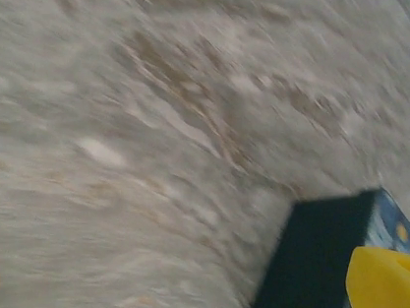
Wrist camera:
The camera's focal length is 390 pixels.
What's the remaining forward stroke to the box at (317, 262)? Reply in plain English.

The approach depth from the fingertips to the box at (317, 262) is about 13.5 cm.

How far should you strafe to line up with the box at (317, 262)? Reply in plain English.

For the fingers to line up with the box at (317, 262), the hand should shift 10.5 cm to the right.

